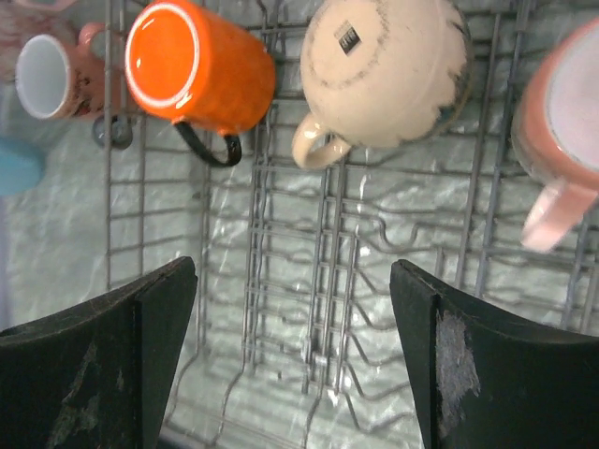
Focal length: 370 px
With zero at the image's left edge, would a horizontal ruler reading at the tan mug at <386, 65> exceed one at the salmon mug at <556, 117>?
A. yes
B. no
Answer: B.
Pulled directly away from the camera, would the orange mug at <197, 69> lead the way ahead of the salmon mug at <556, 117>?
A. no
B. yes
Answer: B.
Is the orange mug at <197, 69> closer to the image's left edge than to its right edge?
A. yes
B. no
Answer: A.
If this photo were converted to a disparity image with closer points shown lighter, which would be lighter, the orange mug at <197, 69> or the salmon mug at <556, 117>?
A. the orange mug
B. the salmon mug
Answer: B.
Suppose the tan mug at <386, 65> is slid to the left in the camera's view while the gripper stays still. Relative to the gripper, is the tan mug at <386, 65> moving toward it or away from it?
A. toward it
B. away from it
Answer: A.
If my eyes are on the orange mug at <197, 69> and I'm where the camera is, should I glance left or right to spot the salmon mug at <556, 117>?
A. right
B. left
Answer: A.
